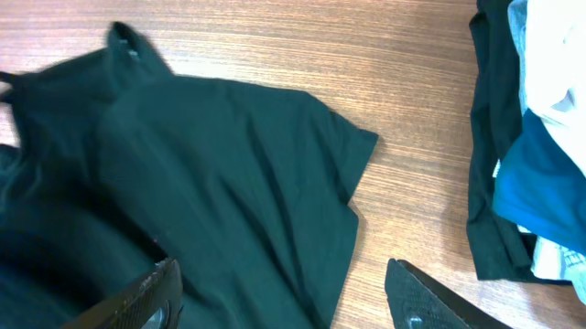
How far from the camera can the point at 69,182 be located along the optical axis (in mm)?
360

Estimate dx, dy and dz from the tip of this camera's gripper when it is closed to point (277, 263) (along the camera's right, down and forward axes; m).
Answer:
(-0.012, 0.068, 0.209)

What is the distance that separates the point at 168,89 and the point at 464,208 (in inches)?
14.13

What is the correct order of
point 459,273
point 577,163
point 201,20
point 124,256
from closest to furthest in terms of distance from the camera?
point 577,163 → point 459,273 → point 124,256 → point 201,20

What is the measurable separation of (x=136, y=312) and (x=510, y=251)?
0.276 m

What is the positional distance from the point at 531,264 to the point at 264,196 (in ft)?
0.794

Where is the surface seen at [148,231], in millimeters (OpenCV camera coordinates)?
(-163, 79, 341)

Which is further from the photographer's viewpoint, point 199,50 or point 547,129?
point 199,50

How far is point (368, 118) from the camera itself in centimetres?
31.9

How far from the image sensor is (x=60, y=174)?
1.197 ft

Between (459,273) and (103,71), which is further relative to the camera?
(103,71)

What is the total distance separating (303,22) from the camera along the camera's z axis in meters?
0.360

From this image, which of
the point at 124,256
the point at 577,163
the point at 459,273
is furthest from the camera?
the point at 124,256

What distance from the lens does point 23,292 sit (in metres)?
0.317

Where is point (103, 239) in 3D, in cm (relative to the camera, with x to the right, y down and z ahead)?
(-20.9, 8.6, 33.0)

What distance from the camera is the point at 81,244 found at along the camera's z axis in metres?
0.332

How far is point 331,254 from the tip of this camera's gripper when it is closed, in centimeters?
21.3

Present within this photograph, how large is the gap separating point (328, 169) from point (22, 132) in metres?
0.399

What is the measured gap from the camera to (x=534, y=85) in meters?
0.191

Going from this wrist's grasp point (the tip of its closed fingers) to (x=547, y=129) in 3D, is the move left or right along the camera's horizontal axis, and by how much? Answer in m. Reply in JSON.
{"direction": "right", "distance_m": 0.178}

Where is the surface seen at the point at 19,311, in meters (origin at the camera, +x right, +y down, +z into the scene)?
(-0.287, 0.157, 0.313)

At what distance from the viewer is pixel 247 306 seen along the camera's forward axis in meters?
0.300

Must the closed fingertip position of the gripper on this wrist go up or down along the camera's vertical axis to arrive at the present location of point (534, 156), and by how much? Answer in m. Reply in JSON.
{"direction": "up", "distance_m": 0.040}

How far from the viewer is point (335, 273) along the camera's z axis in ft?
0.957

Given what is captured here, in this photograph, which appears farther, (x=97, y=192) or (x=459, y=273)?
(x=97, y=192)

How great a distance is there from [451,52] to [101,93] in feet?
1.418
